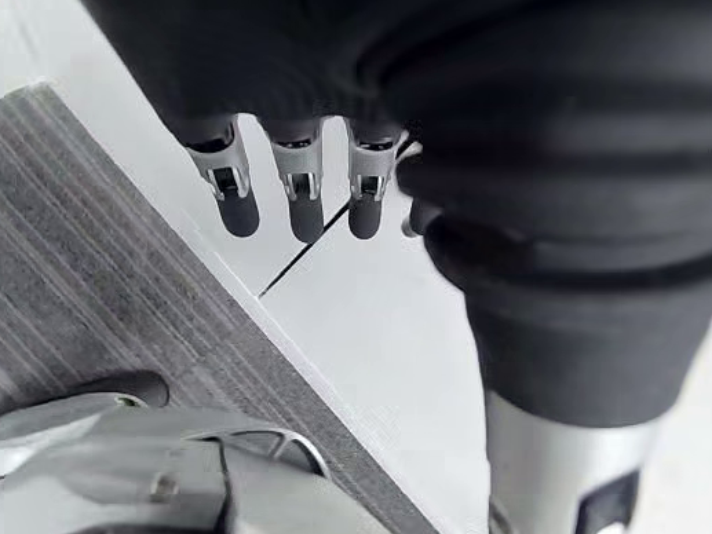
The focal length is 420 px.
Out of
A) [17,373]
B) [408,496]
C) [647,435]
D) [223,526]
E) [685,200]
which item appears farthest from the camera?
[408,496]

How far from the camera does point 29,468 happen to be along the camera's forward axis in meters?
0.158

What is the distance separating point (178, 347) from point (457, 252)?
22.66 inches

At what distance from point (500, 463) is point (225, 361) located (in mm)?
563

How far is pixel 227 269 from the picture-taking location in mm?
564

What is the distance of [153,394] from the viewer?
54.7cm

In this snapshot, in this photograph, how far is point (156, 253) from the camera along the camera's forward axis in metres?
0.570

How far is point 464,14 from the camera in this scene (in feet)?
0.168

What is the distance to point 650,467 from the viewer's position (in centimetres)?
21.5

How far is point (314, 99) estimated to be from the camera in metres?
0.081

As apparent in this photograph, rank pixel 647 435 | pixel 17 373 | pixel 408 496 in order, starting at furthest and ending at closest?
pixel 408 496
pixel 17 373
pixel 647 435

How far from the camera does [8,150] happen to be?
52.6 centimetres

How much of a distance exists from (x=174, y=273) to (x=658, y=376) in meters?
0.590

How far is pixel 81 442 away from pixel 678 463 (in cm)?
25.5

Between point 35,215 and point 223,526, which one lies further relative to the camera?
point 35,215

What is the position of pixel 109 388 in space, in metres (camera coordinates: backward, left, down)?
(-0.528, 0.306, 0.151)

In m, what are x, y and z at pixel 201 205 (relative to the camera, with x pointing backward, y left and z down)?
(-0.504, 0.184, -0.074)

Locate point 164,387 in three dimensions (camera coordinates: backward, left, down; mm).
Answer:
(-554, 250, 157)

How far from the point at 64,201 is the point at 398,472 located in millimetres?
612

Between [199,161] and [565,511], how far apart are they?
13.6 centimetres

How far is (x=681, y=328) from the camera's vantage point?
6.4 centimetres

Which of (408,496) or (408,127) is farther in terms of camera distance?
(408,496)

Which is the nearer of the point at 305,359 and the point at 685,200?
the point at 685,200
